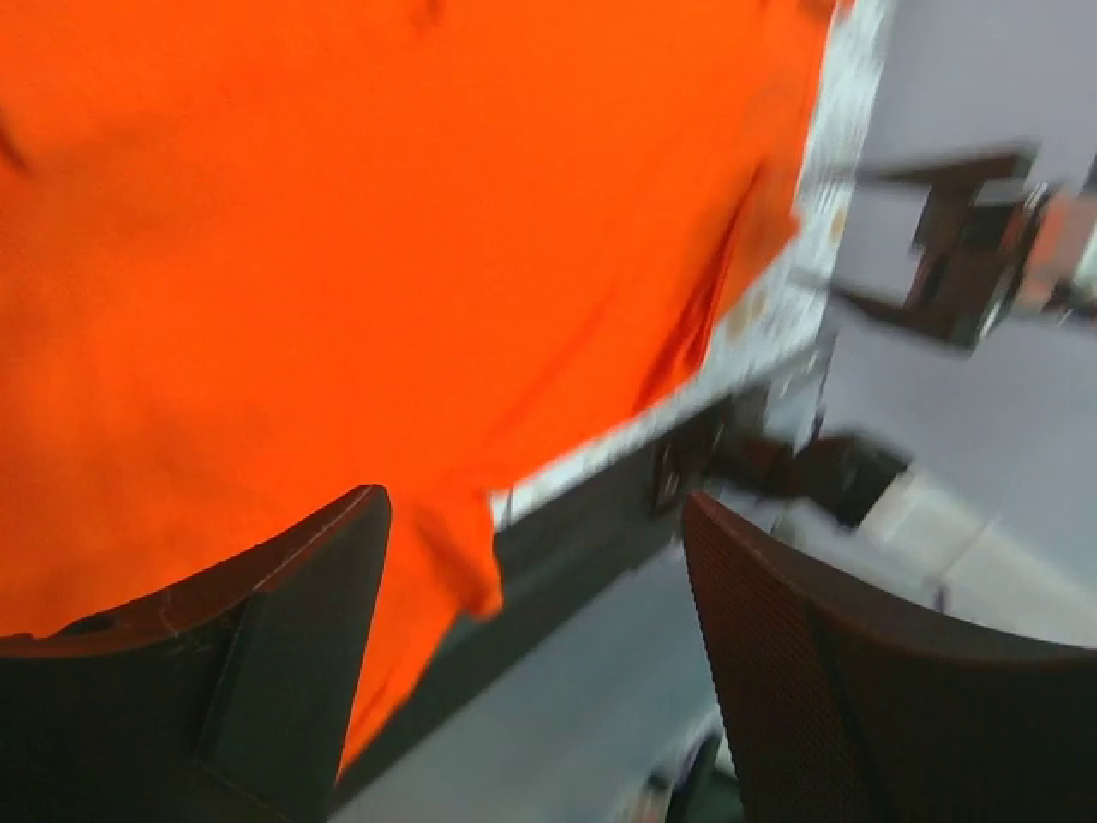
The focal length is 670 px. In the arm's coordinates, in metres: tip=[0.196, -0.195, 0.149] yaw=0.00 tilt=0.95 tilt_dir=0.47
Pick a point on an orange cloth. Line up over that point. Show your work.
Orange cloth: at (329, 247)
Going straight down, the gripper lands at: (225, 353)
Offset right in the picture: about 0.045 m
Offset up in the picture: about 0.026 m
Picture right, in the arm's axes = (cos(yaw), sin(yaw)) = (cos(0.00), sin(0.00)) = (1.000, 0.000)
Picture up, in the arm's axes = (-sin(yaw), cos(yaw)) = (0.000, 1.000)
Move = offset right * picture right + offset up * picture up = 0.045 * (1.000, 0.000) + 0.026 * (0.000, 1.000) = (0.045, 0.026) m
Goal = tip + move = (0.196, -0.195) + (0.045, 0.026) = (0.241, -0.169) m
Distance to move = sqrt(0.045^2 + 0.026^2) = 0.052 m
Lined up to begin with (within 0.02 m)? 0.052 >= 0.02, so no
